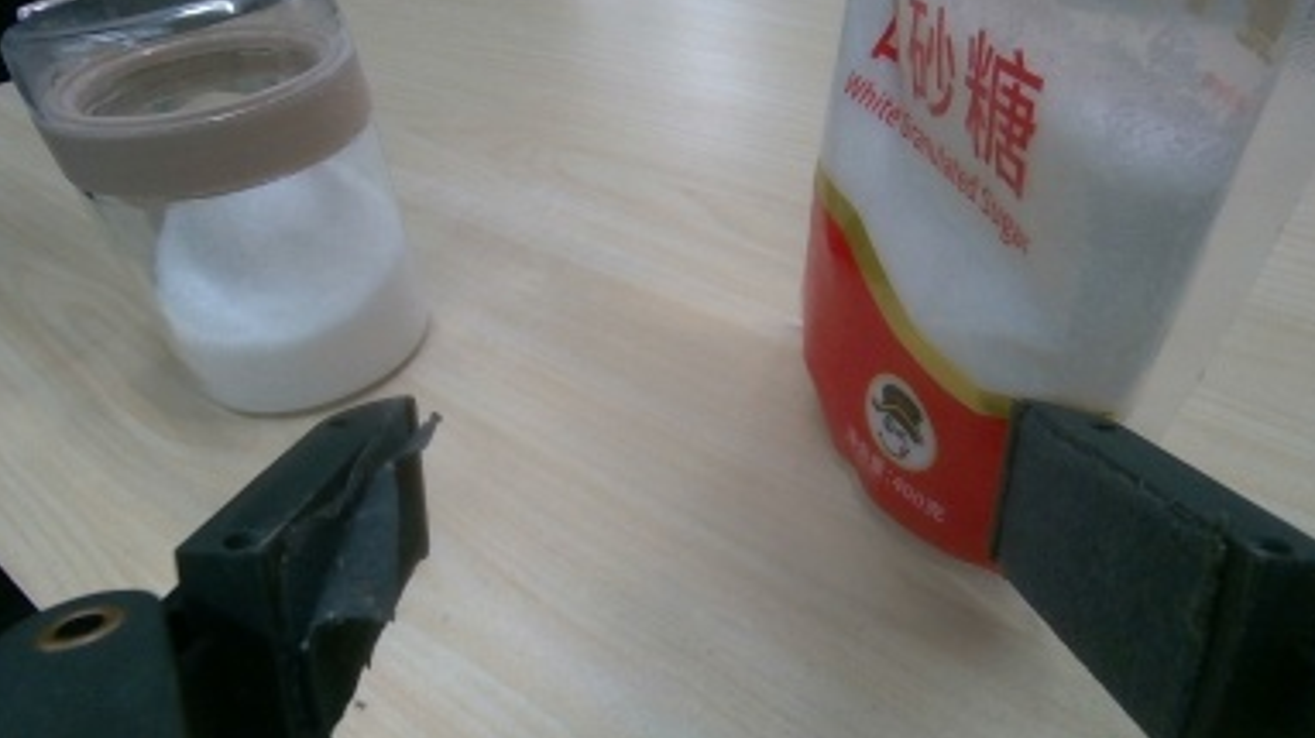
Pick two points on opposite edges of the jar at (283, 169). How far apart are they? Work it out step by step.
Real size ≈ 7.0 cm
Opposite edges: (110, 227), (377, 138)
Apparent size = √((377 − 110)² + (227 − 138)²) = 281 px
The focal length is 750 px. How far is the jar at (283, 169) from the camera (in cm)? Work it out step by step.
Depth = focal length × real size / apparent size = 750 × 7.0 / 281 = 18.7 cm
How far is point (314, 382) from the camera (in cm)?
22.1
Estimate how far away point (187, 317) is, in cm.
20.4
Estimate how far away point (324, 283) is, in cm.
20.6
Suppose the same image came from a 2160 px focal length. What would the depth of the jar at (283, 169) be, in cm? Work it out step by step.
Depth = focal length × real size / apparent size = 2160 × 7.0 / 281 = 53.8 cm
